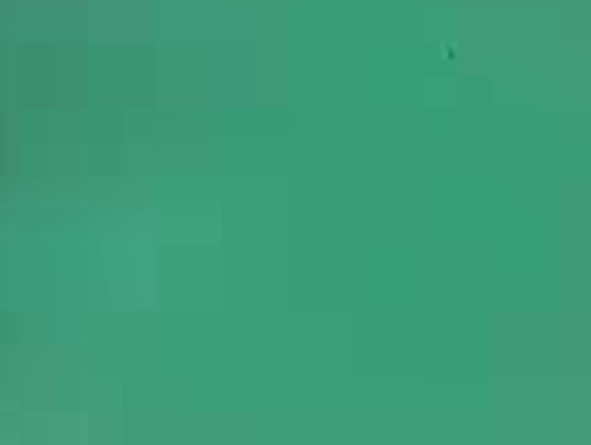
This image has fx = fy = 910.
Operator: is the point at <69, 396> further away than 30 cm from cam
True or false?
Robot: false
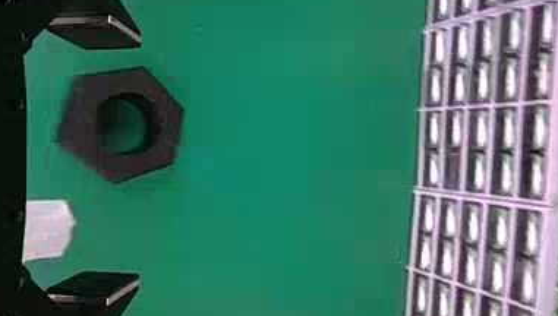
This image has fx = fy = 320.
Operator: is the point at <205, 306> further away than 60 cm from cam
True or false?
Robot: false
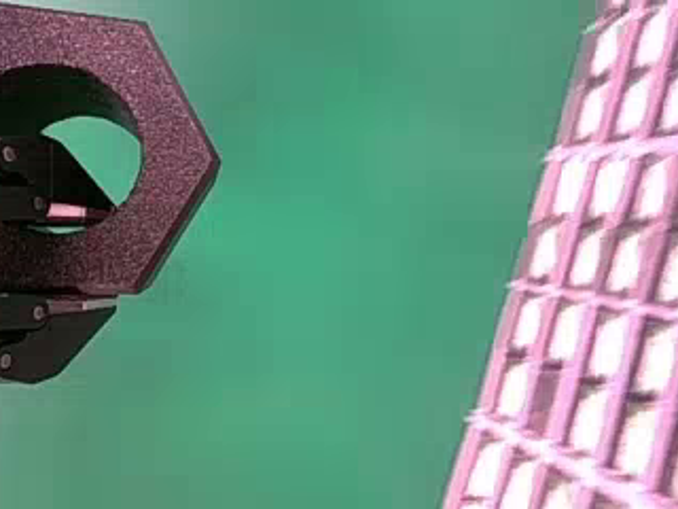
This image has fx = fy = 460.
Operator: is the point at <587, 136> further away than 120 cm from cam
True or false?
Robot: false
